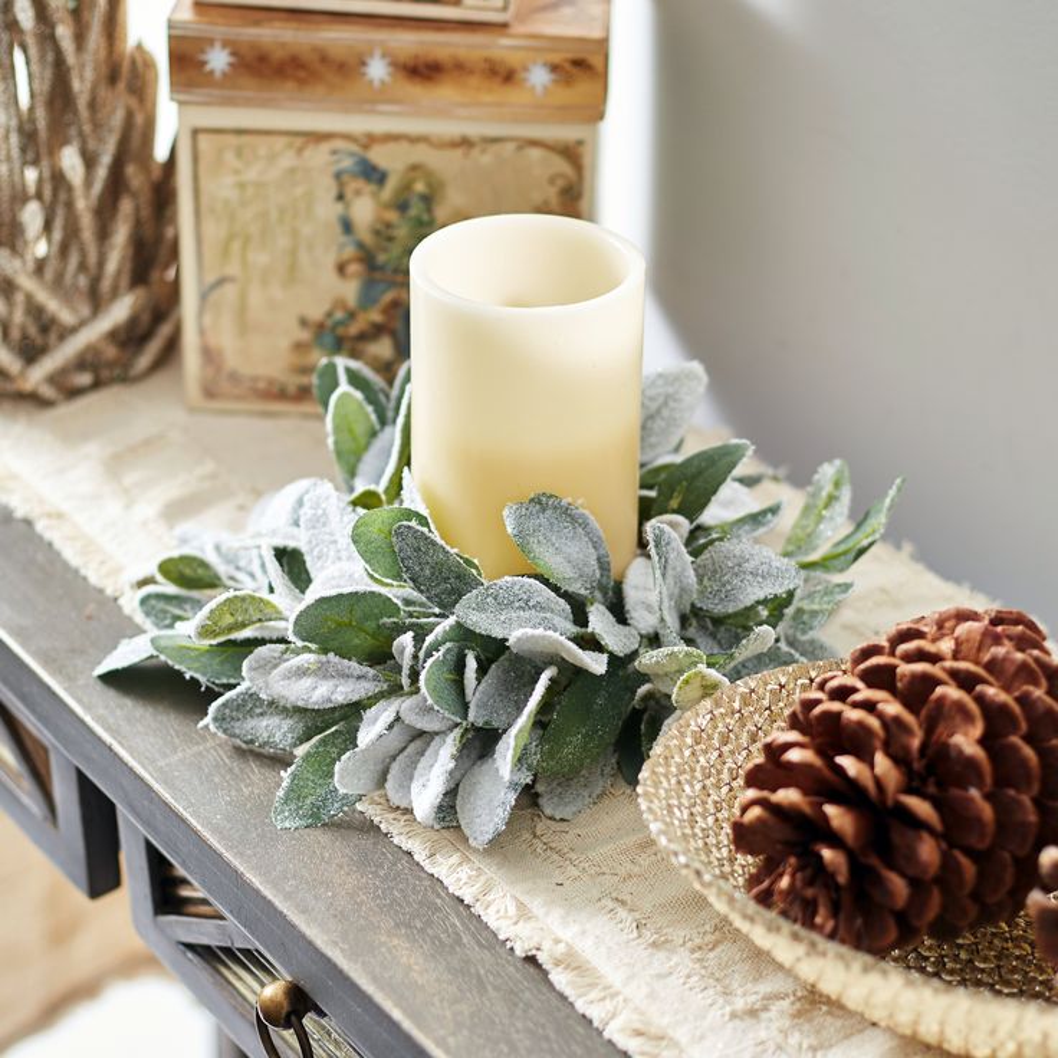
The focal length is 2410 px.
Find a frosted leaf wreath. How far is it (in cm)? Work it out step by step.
Position in the image: (476, 646)
Edge pixels: (97, 669), (879, 536)
Size in the image = √((879 − 97)² + (669 − 536)²) = 793 px
Physical size ≈ 26.0 cm
Distance from the camera = focal length × physical size ÷ size in the image = 2410 × 26.0 ÷ 793 = 79.0 cm
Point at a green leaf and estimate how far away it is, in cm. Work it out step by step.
Position in the image: (269, 720)
Edge pixels: (206, 716), (358, 712)
Size in the image = √((358 − 206)² + (716 − 712)²) = 152 px
Physical size ≈ 5.1 cm
Distance from the camera = focal length × physical size ÷ size in the image = 2410 × 5.1 ÷ 152 = 80.9 cm
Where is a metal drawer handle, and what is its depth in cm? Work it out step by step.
Position in the image: (283, 1015)
Edge pixels: (281, 981), (281, 1057)
Size in the image = 1057 − 981 = 76 px
Physical size ≈ 2.4 cm
Distance from the camera = focal length × physical size ÷ size in the image = 2410 × 2.4 ÷ 76 = 76.1 cm
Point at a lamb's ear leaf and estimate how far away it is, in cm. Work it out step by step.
Position in the image: (315, 782)
Edge pixels: (288, 830), (355, 716)
Size in the image = √((355 − 288)² + (830 − 716)²) = 132 px
Physical size ≈ 4.3 cm
Distance from the camera = focal length × physical size ÷ size in the image = 2410 × 4.3 ÷ 132 = 78.5 cm
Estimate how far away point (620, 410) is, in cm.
79.8
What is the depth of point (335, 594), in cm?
77.2
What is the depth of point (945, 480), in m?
0.97
